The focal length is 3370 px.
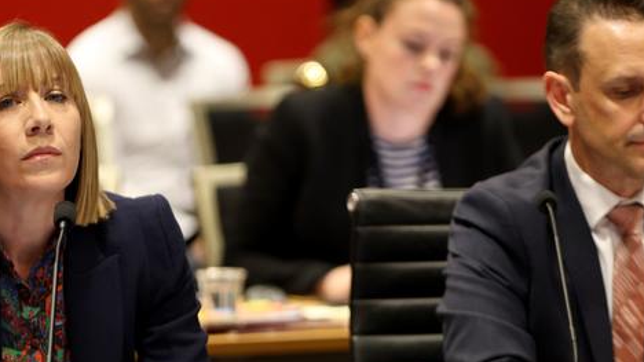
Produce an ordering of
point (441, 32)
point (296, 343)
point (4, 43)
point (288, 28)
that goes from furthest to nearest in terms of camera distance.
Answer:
1. point (288, 28)
2. point (441, 32)
3. point (296, 343)
4. point (4, 43)

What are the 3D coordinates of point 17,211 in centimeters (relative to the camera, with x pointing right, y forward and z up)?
(-54, 600, -5)

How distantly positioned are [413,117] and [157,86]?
3.31m

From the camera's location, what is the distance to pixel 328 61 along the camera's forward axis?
10.6 m

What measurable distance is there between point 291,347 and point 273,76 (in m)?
5.81

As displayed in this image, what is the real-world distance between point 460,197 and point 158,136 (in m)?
6.07

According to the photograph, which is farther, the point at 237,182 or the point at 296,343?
the point at 237,182

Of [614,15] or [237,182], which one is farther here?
[237,182]

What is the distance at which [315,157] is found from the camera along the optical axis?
10.1m

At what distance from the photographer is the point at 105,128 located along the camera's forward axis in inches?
433

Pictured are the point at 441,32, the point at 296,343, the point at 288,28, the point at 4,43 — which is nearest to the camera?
the point at 4,43

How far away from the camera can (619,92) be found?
6.33 metres

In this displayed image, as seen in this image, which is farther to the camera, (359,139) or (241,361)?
(359,139)

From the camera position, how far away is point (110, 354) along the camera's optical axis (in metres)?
5.97

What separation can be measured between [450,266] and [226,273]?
2.44 metres

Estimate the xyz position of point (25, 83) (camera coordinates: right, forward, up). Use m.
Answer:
(-0.51, 5.79, 0.17)

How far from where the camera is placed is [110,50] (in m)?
13.2

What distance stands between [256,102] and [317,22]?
13.3 ft

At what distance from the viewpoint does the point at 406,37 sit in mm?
10041

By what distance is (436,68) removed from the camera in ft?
32.9

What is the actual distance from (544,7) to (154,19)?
3.71 m

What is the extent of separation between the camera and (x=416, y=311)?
724cm

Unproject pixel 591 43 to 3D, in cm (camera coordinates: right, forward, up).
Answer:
(51, 639, 26)
